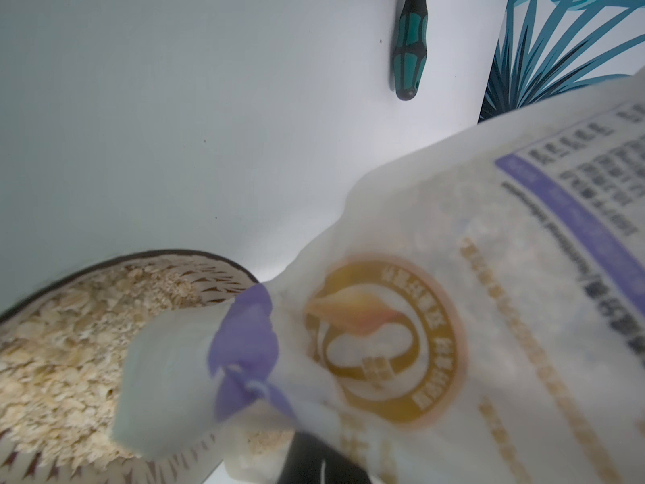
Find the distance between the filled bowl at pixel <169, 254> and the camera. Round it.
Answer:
9 cm.
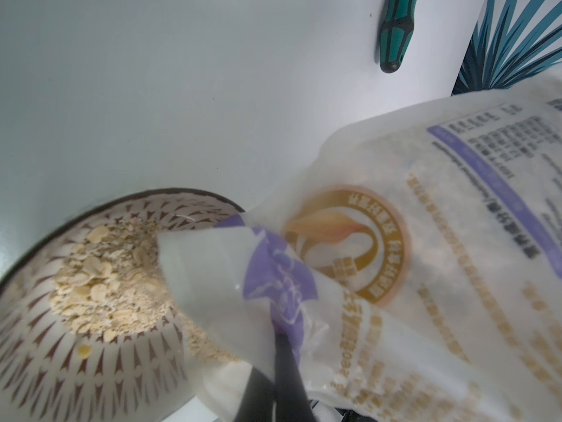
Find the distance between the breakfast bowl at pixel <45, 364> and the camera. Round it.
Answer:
9 cm.
